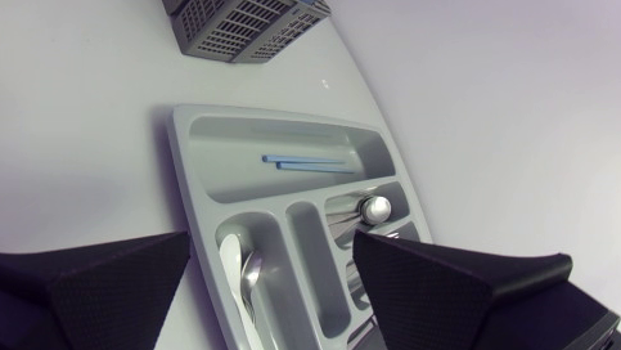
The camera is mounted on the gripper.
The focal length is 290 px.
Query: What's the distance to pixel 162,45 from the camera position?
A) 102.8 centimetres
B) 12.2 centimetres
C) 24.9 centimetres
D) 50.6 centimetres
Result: C
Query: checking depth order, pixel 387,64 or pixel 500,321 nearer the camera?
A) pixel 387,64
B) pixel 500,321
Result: B
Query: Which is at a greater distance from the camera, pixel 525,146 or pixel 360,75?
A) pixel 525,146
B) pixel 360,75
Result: B
